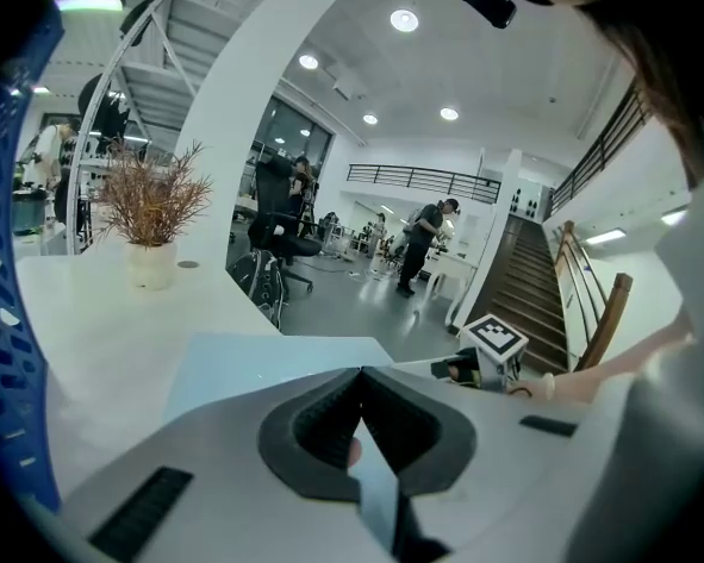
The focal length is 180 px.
Prompt: what depth is pixel (307, 261) at
Give it in feet. Answer in a sentence.
Response: The camera is 9.2 feet from pixel (307, 261).

Prompt: I need to know: is pixel (285, 200) nearer the camera than pixel (356, 201) is?
Response: Yes

Prompt: Please tell me the depth of pixel (450, 264) as seen from the camera. Give it in feet. Answer in a sentence.
Response: It's roughly 6.3 feet from the lens.

Prompt: Depth estimate for pixel (475, 158), please. Give it in feet. Answer in a sentence.
Response: Pixel (475, 158) sits about 14.8 feet away.

Prompt: Which is closest to the camera between pixel (276, 150) and pixel (346, 311)? Tell me briefly.
Response: Pixel (346, 311), by the look of it.

Prompt: How far are pixel (356, 201) and pixel (285, 200) from each other, in feet? Tell me briefly.
Response: Straight line: 19.6 feet.

